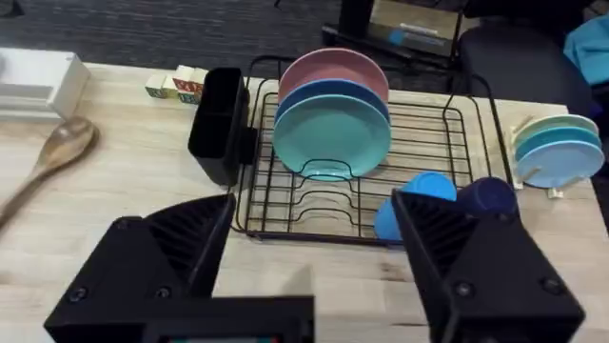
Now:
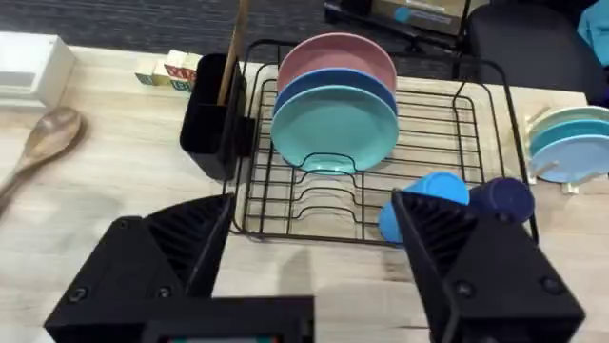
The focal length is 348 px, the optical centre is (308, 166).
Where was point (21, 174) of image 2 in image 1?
[36, 180]
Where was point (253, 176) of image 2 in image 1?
[255, 182]
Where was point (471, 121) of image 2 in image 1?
[460, 131]
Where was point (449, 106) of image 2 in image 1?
[439, 117]
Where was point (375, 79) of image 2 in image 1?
[368, 89]
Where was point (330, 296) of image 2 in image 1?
[329, 296]
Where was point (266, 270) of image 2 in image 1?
[267, 270]
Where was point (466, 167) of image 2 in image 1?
[456, 173]
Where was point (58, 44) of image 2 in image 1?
[75, 60]
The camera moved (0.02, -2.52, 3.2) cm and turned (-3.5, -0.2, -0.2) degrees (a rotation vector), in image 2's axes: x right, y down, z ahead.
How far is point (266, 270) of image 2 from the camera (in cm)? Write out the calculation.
Match in image 1: (267, 270)
Lens distortion: small
Without the rotation = (267, 270) rotated by (3.5, 0.2, 0.2) degrees = (269, 247)
Parallax in y = 247 - 270 = -23 px
Pixels from centre = 247 - 166 = 81 px
Depth = (focal length * move down - pixels from centre * move ahead) / parallax = (348 * (-2.52) - 81 * 3.2) / (-23) = (-876.96 - 259.2) / (-23) = -1136.16 / (-23) = 49.4 cm
